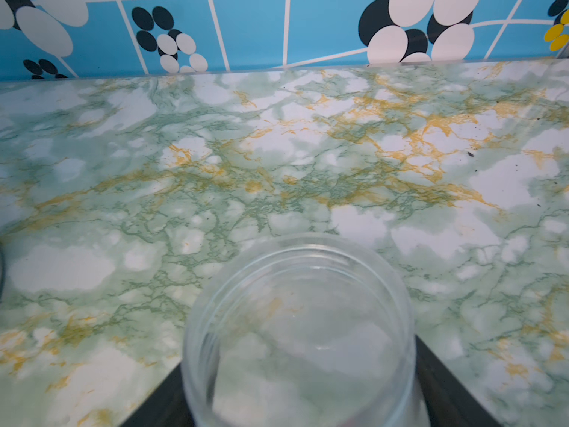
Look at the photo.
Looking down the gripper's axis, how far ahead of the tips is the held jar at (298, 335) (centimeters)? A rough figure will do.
Approx. 6 cm
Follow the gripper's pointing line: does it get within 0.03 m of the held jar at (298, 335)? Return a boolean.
False
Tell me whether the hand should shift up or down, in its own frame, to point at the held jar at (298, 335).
Down
